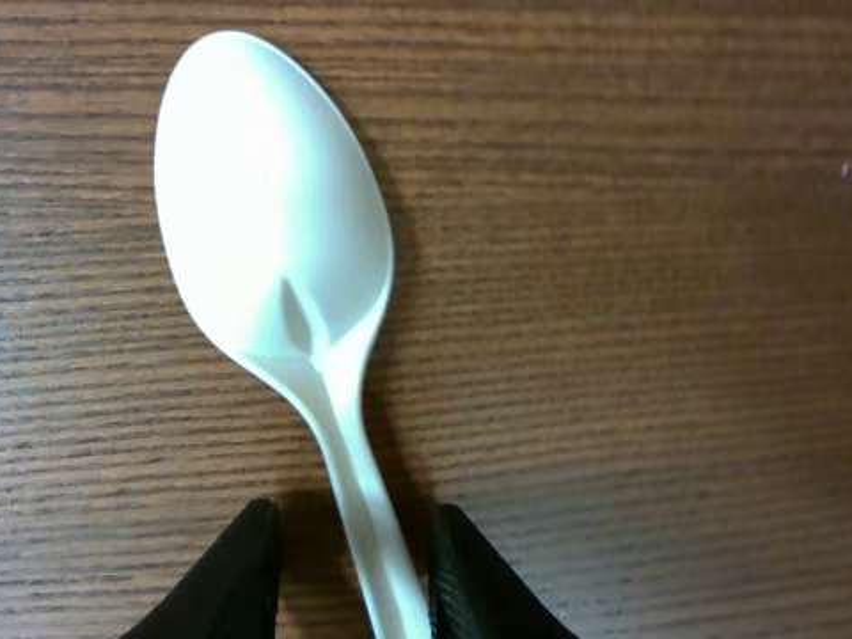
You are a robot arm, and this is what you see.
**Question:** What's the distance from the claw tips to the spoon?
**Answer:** ~0.051 m

